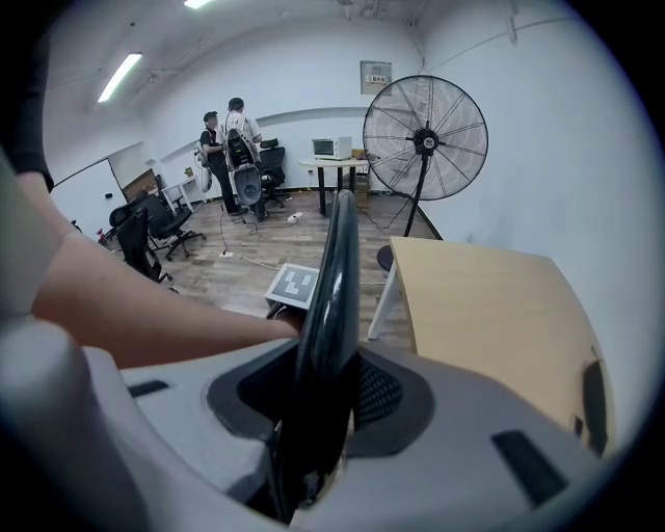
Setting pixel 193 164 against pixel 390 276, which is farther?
pixel 193 164

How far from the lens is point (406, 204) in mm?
2466

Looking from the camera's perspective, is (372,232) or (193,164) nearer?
(372,232)

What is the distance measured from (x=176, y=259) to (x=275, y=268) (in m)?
1.660

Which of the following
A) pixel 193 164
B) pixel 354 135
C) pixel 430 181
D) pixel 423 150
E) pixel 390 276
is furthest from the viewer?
pixel 193 164

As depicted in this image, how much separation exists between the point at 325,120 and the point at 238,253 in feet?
8.524

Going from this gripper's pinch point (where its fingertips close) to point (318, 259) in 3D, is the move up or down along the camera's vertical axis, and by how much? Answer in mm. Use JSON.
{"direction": "up", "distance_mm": 120}

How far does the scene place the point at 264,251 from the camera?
1741 millimetres

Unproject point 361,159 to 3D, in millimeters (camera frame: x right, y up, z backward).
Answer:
(477, 1312, -1684)

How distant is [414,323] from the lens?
11.56 inches

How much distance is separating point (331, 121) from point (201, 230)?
293.8 centimetres

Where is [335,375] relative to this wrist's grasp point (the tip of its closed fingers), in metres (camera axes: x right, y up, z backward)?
(0.014, -0.004, 0.036)

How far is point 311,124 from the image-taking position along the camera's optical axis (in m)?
2.172

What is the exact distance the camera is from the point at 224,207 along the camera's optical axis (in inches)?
114.40

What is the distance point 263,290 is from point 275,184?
6.537ft

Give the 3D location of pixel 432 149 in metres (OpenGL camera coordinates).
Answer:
(0.674, 0.713, -0.706)

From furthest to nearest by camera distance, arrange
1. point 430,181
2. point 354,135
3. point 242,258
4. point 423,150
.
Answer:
point 354,135 > point 242,258 > point 430,181 > point 423,150

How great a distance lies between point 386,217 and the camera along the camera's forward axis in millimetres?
2149

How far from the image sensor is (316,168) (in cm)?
275.1

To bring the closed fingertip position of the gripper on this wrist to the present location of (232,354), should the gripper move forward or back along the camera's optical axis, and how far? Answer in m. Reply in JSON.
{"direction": "back", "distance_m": 0.037}

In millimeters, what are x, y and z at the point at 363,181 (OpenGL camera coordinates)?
(736, 1530, -2582)

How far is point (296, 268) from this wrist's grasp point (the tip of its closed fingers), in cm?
13.5

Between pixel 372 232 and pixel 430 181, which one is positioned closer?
pixel 430 181

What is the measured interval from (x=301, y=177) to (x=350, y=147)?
1.484 meters

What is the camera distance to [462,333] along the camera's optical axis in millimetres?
261

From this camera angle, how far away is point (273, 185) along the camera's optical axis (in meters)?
2.460

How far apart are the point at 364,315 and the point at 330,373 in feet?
3.751
